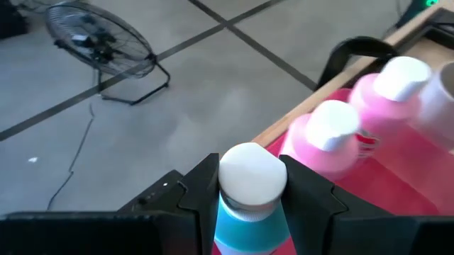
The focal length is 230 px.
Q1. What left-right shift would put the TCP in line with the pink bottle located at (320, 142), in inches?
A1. right by 1.9 in

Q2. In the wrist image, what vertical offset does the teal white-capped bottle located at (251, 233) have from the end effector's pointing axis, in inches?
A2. down by 0.7 in

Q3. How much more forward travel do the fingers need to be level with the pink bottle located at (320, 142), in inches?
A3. 1.4 in

